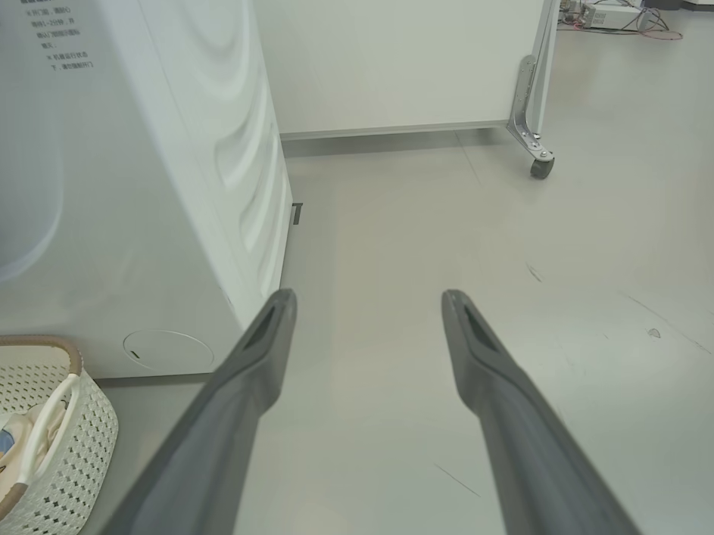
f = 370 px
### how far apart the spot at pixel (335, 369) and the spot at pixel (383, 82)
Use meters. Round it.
Around 0.72 meters

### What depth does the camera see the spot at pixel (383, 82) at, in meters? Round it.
Around 0.93 meters

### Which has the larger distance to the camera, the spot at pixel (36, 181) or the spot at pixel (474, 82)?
The spot at pixel (474, 82)

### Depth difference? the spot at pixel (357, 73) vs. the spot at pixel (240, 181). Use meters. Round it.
Around 0.43 meters

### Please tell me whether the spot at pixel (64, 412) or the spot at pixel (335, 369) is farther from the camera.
The spot at pixel (335, 369)

